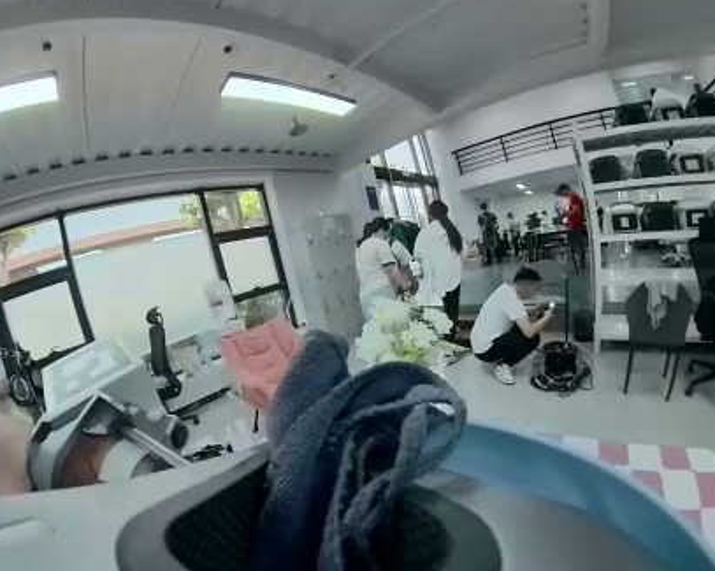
depth reading for point 443,162 (m) = 7.0
3D distance between point 478,357 and point 236,445 (m) = 2.2
point 267,252 depth (from camera) (m) = 3.8
more remote of point 234,204 and point 317,81 = point 234,204
depth at point 236,445 (m) = 1.8
